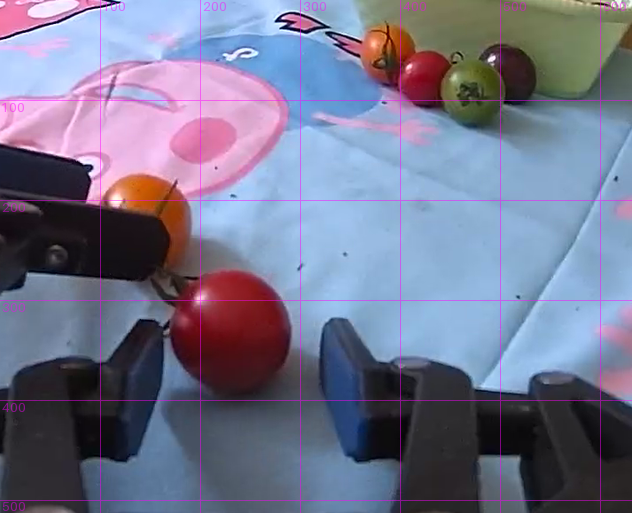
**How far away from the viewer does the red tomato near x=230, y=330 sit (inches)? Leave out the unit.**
5.2

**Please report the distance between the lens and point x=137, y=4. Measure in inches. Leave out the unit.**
16.1

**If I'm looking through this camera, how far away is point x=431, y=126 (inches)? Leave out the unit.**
10.6

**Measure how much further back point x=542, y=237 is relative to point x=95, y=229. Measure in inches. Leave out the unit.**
2.3

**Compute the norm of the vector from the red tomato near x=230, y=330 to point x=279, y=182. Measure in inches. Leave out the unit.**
4.3

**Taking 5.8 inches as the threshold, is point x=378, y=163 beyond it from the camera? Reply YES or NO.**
YES

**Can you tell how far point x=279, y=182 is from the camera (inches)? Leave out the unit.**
9.2

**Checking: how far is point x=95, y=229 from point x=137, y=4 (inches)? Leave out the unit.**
12.4

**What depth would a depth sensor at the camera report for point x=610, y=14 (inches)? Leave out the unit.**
10.2

